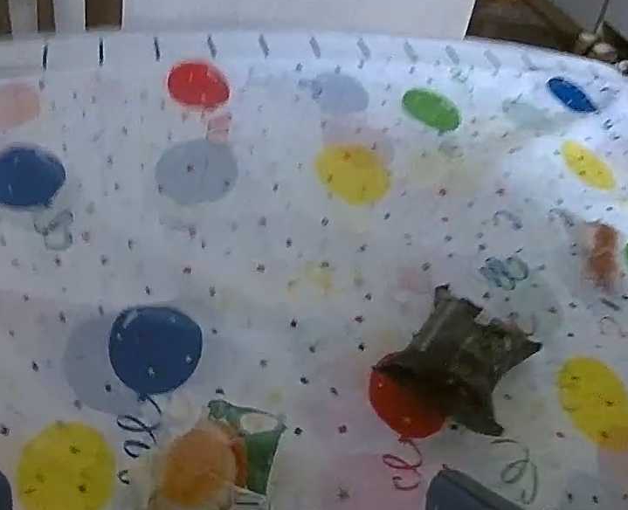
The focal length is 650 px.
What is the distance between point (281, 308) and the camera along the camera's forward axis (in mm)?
284

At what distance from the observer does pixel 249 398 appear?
0.821 feet

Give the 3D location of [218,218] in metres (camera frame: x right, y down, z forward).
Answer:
(-0.046, -0.018, 0.317)

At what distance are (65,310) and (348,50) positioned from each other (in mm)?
295

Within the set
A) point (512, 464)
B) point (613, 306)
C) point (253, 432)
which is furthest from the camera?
point (613, 306)

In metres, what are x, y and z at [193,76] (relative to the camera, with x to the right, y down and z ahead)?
(-0.074, -0.115, 0.403)

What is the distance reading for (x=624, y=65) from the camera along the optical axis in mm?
2173

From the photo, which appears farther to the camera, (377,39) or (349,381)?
(377,39)

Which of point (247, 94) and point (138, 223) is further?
point (247, 94)

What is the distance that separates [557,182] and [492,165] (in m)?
0.046

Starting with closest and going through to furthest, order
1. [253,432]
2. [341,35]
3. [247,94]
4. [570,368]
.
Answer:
[253,432] < [570,368] < [247,94] < [341,35]

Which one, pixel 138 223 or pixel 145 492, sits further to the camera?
pixel 138 223

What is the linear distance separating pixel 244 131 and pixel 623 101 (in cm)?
33.3

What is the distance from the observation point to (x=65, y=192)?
313mm

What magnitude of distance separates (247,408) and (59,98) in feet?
0.775

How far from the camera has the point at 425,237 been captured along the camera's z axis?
33.5cm

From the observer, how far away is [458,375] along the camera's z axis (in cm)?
24.4

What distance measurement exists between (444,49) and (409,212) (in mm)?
211

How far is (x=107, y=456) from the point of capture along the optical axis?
0.221 metres

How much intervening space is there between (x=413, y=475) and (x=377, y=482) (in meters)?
0.015

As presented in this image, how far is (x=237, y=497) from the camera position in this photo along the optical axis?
0.187 metres

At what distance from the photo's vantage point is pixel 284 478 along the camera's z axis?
8.99 inches

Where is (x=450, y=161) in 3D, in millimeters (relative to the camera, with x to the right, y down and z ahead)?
(83, -57, 387)
